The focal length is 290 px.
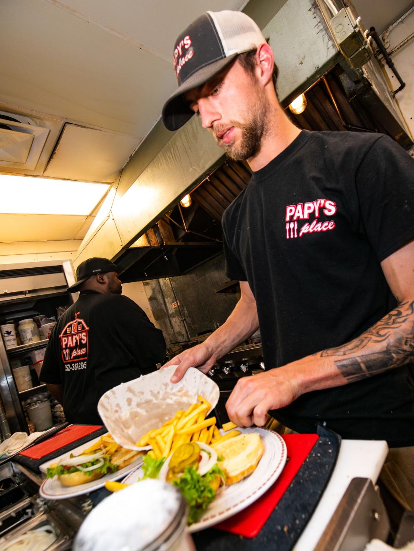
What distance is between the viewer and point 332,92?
2.39 meters

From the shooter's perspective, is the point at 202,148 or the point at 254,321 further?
the point at 202,148

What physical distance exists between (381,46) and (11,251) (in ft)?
19.3

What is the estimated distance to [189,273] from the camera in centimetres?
543

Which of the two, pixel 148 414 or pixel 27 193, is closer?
pixel 148 414

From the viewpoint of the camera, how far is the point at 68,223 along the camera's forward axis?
4.83m

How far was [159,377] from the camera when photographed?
3.97 ft

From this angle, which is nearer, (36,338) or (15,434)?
(15,434)

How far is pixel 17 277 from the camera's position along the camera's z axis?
379 centimetres

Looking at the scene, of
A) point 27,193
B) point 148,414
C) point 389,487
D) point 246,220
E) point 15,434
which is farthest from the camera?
point 27,193

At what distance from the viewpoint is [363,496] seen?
21.1 inches

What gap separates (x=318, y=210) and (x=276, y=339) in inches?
21.6

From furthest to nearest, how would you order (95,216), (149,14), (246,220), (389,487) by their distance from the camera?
(95,216) > (149,14) > (246,220) > (389,487)

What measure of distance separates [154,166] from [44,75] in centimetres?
104

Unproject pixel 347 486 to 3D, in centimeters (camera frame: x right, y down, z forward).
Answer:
(28, 42, 59)

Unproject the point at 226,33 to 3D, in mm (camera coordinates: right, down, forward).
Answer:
(71, -892, 1082)

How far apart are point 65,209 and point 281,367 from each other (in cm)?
428

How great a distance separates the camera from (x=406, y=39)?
3.39 metres

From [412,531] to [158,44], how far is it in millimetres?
2765

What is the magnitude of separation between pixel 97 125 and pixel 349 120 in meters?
2.26

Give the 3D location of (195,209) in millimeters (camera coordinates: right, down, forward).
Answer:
(-147, -849, 3762)

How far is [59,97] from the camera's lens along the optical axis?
234cm

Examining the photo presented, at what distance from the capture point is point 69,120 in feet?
8.52
